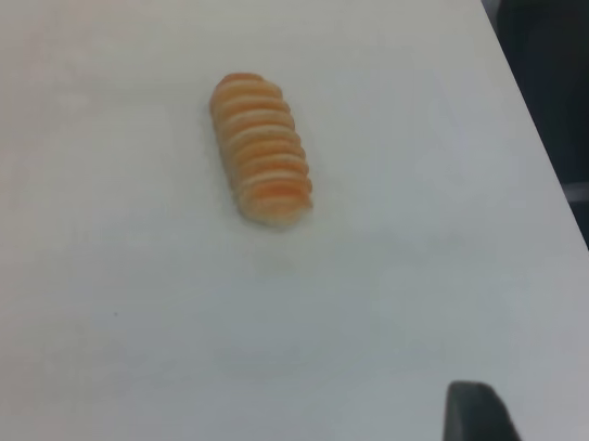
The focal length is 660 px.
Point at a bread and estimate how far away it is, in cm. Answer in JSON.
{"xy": [259, 150], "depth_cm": 49.8}
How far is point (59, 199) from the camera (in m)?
0.519
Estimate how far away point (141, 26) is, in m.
0.625
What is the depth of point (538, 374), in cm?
45.8
